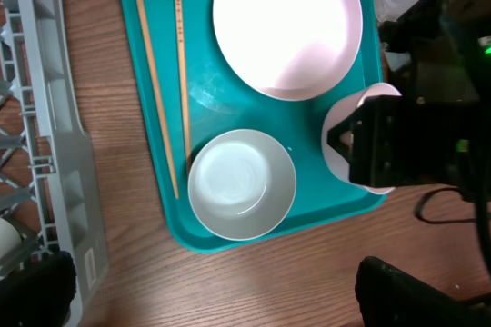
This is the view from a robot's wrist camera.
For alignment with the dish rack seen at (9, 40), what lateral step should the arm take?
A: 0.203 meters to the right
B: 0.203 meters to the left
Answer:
B
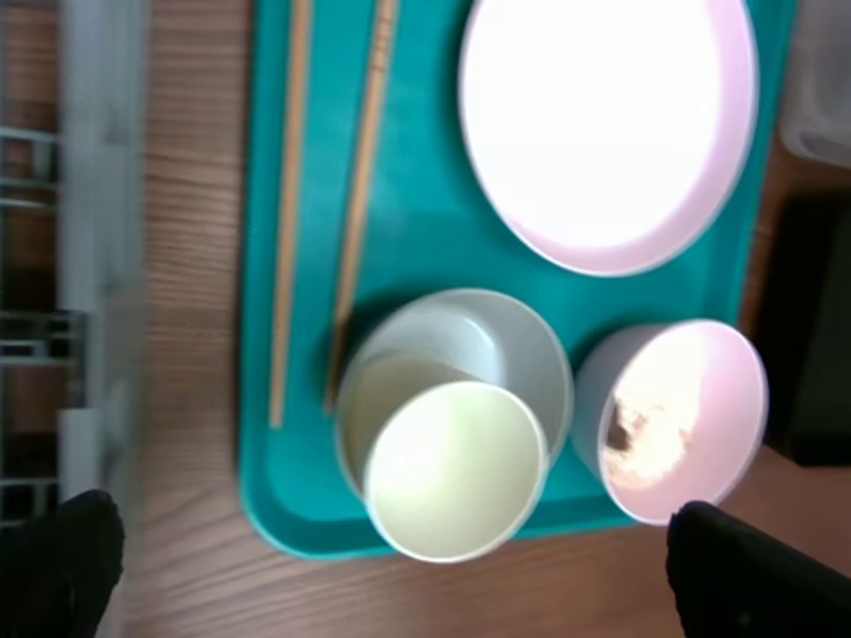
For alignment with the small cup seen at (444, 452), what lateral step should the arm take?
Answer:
0.019 meters to the right
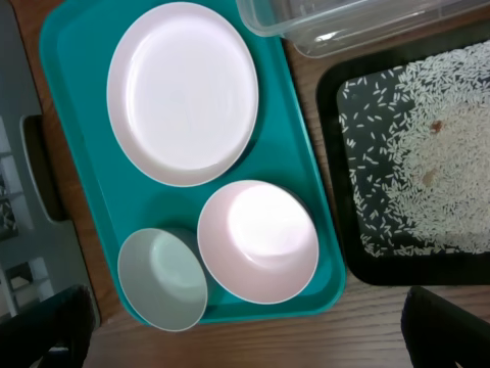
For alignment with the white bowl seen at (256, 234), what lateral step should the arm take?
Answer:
0.010 meters to the right
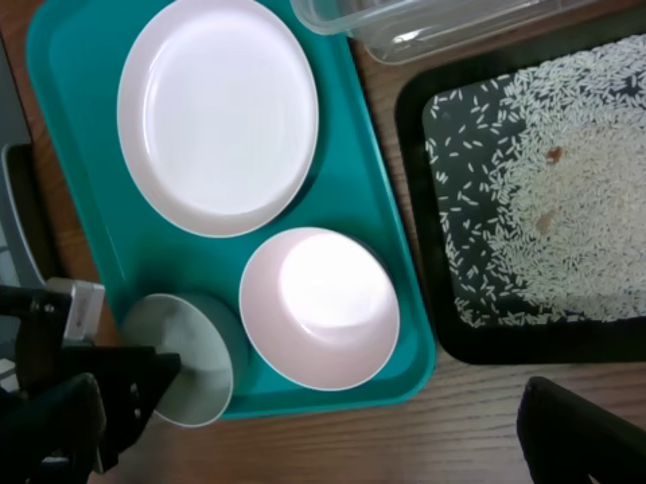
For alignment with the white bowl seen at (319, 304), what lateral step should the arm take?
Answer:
0.008 meters to the right
